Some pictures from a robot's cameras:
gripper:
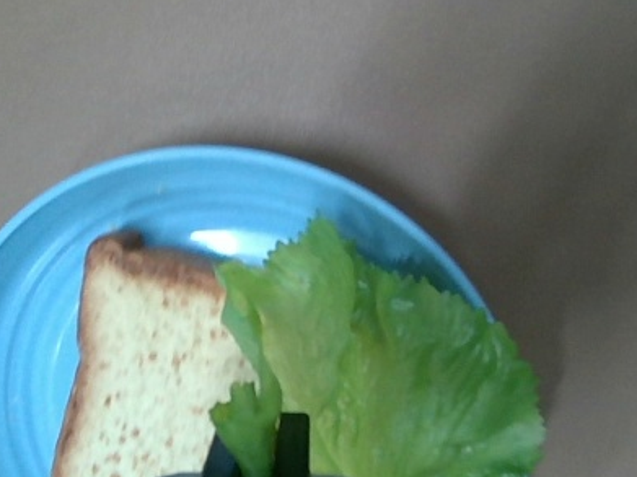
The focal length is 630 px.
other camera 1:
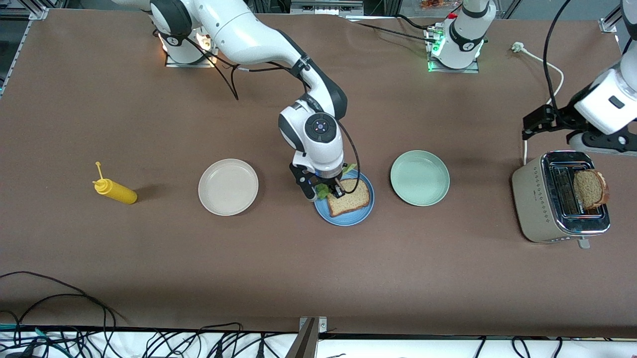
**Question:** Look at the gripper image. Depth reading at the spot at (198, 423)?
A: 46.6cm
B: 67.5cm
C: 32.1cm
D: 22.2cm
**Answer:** D

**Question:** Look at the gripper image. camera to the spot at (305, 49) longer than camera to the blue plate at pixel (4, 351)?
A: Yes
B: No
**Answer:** B

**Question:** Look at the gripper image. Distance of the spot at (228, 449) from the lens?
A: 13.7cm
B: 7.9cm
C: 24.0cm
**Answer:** A

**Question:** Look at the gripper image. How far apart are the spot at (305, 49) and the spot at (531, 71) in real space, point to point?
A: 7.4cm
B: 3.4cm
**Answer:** A

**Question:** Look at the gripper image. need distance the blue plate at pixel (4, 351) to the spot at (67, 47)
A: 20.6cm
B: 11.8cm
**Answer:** B

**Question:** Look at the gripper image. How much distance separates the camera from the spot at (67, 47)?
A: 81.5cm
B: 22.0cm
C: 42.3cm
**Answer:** B

